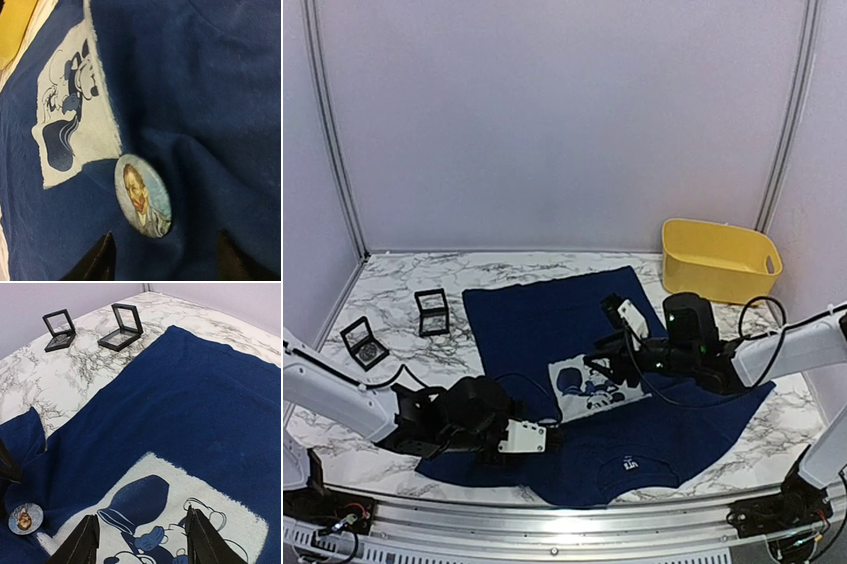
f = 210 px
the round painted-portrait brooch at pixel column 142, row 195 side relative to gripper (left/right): left
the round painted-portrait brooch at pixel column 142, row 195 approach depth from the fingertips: 1.3 cm
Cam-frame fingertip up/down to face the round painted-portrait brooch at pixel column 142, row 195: up
